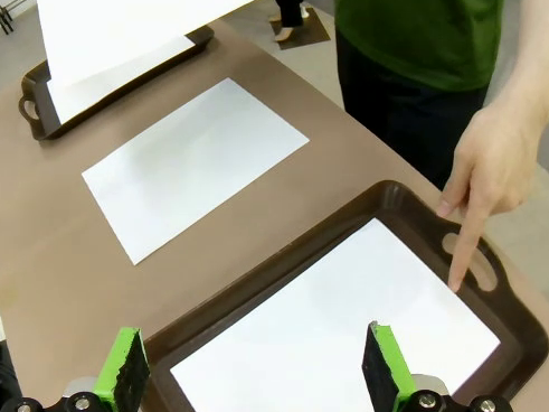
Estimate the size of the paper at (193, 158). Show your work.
Real size ≈ 29.4 cm
Endpoints: (107, 219), (268, 107)
Size in pixels = √((268 − 107)² + (219 − 107)²) = 196 px
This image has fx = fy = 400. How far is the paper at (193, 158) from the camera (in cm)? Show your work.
Distance from the camera = focal length × real size ÷ size in pixels = 400 × 29.4 ÷ 196 = 60.0 cm
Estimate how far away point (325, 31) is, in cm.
206.3
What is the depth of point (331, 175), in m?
0.522
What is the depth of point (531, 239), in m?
1.286
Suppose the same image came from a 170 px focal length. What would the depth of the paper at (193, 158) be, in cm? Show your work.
Distance from the camera = focal length × real size ÷ size in pixels = 170 × 29.4 ÷ 196 = 25.5 cm
